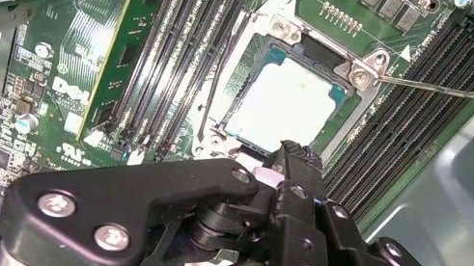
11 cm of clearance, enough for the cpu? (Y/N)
Y
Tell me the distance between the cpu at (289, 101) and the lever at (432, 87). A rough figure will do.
7 cm
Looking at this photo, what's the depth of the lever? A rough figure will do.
20 cm
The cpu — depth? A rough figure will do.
20 cm
